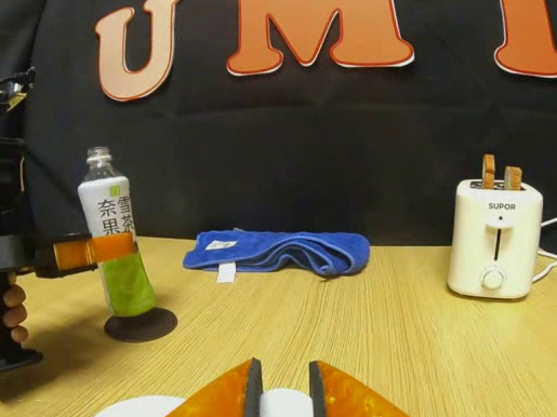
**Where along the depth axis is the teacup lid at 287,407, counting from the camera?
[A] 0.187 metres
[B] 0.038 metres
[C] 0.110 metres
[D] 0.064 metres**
C

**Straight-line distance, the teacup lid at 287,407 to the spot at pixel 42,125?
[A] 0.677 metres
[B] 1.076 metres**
B

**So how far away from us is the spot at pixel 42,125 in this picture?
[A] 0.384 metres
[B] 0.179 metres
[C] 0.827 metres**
C

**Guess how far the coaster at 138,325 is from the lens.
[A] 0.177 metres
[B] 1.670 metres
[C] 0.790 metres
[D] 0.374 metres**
D

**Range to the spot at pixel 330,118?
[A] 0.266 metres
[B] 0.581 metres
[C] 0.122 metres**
B

